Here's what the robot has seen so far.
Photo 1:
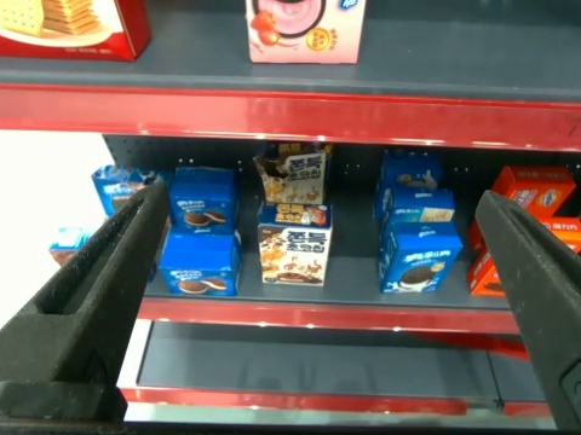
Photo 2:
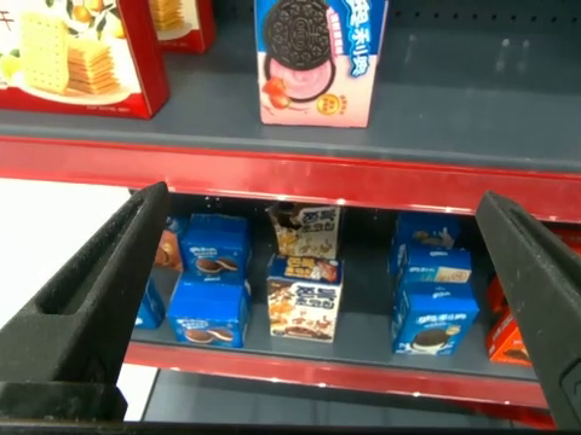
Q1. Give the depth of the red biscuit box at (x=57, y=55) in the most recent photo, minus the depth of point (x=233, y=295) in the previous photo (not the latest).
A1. -0.324 m

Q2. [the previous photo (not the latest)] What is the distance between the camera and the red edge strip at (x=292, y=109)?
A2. about 0.321 m

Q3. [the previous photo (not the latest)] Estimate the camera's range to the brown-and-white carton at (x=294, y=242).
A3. about 0.590 m

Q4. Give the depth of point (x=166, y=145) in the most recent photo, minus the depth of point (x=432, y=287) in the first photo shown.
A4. -0.331 m

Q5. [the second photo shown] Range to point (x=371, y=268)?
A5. about 0.743 m

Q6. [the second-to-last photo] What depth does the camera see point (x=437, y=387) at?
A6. about 0.971 m

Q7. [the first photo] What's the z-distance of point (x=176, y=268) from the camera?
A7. about 0.606 m

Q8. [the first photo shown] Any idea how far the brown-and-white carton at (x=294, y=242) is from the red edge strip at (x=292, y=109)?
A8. about 0.297 m

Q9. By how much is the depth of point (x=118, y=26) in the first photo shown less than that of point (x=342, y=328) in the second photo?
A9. 0.342 m

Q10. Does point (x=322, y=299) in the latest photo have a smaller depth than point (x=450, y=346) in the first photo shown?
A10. yes

